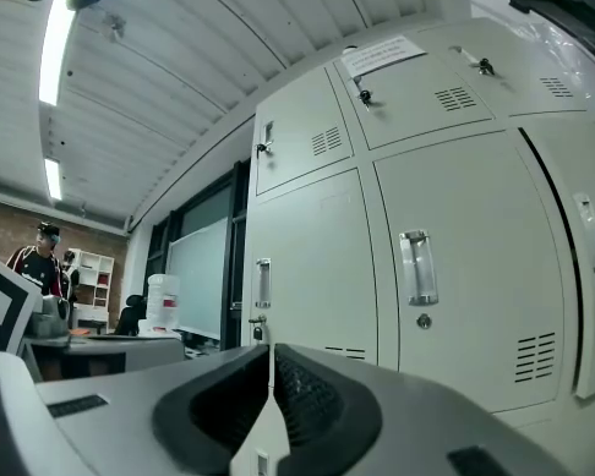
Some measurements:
The actual distance between pixel (126, 159) and pixel (312, 189) is close to 2.8 meters.
The actual distance between pixel (168, 245) and pixel (142, 225) is close to 1.1 meters.
Depth-wise, pixel (211, 196) exceeds pixel (222, 153) by 0.5 meters.
Along the camera's viewing axis, pixel (142, 225) is 2.9 meters out.
Along the optical axis, pixel (126, 159) is offset behind pixel (312, 189) by 1.3 meters.
From the camera's viewpoint, the farther of pixel (307, 293) and pixel (168, 245) is pixel (168, 245).
A string stretched from pixel (211, 196) to pixel (222, 153) would measure 0.7 meters.
